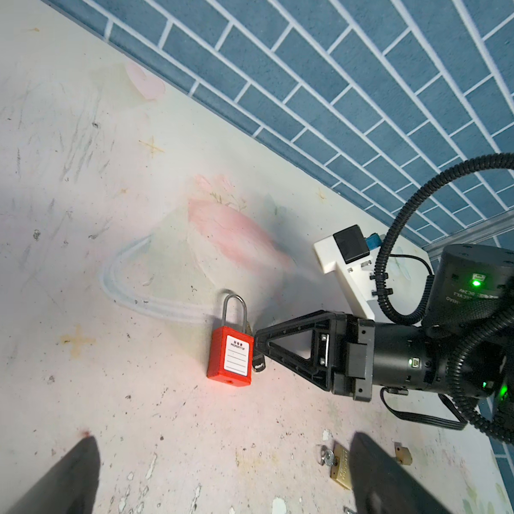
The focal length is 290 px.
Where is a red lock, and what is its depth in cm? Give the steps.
Pixel: (231, 343)
Edges: (212, 337), (253, 342)
Size in pixels = sqrt((253 - 212)**2 + (342 - 337)**2) = 41 px
True size ~ 4.2 cm
Depth = focal length * true size / size in pixels = 290 * 4.2 / 41 = 29.7 cm
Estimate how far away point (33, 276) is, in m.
0.218
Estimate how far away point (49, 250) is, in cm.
23.0
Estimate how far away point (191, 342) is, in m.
0.276
